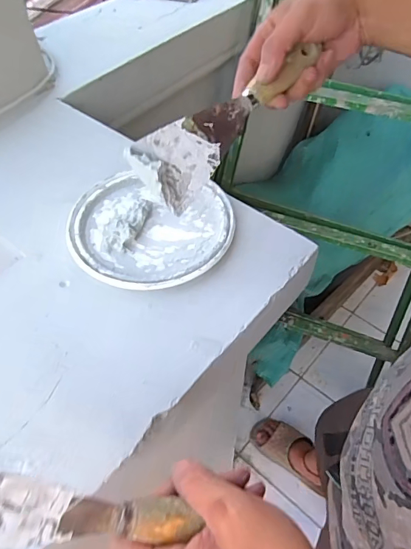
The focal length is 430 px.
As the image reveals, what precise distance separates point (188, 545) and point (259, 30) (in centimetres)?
39.2

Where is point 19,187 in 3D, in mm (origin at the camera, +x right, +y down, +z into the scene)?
(-238, -112, 554)

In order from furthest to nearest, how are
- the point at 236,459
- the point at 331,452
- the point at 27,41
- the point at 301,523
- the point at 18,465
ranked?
the point at 236,459 > the point at 301,523 > the point at 27,41 > the point at 331,452 > the point at 18,465

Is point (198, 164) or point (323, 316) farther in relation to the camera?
point (323, 316)

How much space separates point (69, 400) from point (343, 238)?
31.50 inches

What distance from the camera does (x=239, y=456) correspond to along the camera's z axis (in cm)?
120.3

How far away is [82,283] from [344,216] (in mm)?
1049

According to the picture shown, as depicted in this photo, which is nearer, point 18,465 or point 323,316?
point 18,465

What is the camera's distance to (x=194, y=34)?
0.847m

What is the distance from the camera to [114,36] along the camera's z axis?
2.505 feet

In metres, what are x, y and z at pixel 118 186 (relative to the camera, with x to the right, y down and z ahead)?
(-0.103, -0.104, 0.513)

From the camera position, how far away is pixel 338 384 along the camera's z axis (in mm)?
1307

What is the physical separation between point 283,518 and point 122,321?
0.749ft

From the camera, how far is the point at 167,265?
0.443 metres

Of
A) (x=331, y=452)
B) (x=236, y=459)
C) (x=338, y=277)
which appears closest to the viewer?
(x=331, y=452)

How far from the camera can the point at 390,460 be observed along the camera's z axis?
0.290 metres

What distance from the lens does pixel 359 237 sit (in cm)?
100.3

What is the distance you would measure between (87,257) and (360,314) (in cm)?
120.9

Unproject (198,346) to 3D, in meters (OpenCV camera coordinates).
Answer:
(-0.006, 0.065, 0.390)

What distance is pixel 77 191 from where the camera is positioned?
537 mm

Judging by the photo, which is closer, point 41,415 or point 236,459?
point 41,415

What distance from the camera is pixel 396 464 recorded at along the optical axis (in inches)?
11.15

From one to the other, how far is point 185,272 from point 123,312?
7.2 cm
